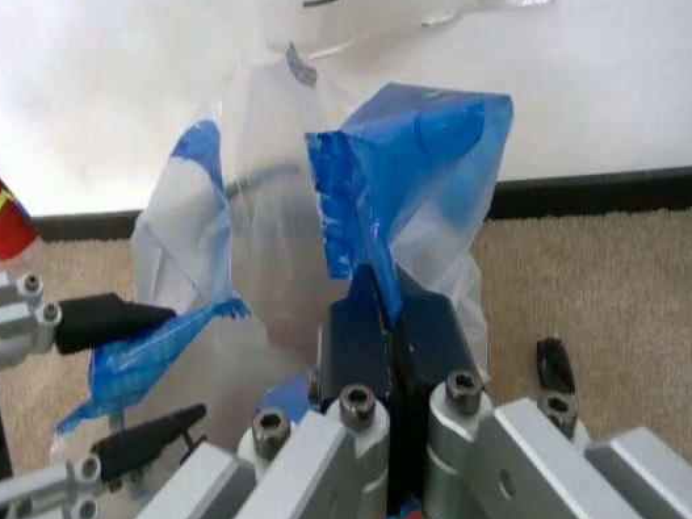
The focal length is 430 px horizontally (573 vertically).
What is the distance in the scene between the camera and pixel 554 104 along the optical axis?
1.650 ft

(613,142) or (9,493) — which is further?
(613,142)

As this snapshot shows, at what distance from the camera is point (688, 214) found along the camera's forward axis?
541mm

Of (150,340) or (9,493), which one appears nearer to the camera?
(9,493)

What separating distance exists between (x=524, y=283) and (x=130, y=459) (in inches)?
19.29

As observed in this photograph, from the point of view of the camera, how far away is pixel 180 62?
55.2 centimetres

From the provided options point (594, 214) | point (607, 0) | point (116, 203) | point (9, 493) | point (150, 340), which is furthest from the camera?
point (116, 203)

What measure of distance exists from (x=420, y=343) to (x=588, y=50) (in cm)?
46.8

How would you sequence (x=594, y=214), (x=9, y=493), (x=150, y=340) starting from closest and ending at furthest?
(x=9, y=493), (x=150, y=340), (x=594, y=214)

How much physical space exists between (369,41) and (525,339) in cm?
31.9

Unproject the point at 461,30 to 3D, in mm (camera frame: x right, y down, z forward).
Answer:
(124, -185, 472)

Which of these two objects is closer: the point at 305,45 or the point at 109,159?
the point at 305,45

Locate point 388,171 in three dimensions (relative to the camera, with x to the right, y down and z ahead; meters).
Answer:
(0.011, -0.017, 0.114)

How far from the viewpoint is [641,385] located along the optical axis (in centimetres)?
45.8

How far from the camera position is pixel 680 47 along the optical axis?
44.5 centimetres

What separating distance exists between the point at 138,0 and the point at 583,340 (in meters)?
0.607

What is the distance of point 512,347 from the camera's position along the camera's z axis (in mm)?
516

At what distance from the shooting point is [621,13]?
0.435m

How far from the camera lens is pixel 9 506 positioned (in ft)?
0.547

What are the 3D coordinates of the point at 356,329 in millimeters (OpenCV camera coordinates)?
(2, 13, 107)

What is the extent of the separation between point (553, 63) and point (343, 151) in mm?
443

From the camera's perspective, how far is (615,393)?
46.0cm

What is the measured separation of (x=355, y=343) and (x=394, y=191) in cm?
3.2
